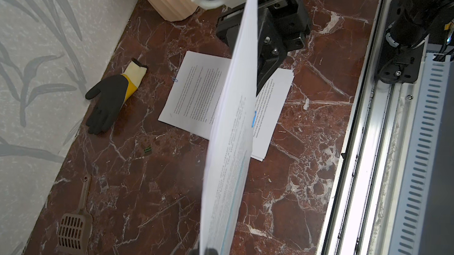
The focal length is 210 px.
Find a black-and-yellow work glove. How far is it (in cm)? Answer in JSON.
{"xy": [115, 88], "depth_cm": 61.0}
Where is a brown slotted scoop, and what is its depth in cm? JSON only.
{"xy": [74, 229], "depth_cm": 53.9}
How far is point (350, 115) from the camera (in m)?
0.44
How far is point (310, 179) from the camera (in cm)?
43.2
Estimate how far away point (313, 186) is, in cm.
42.8
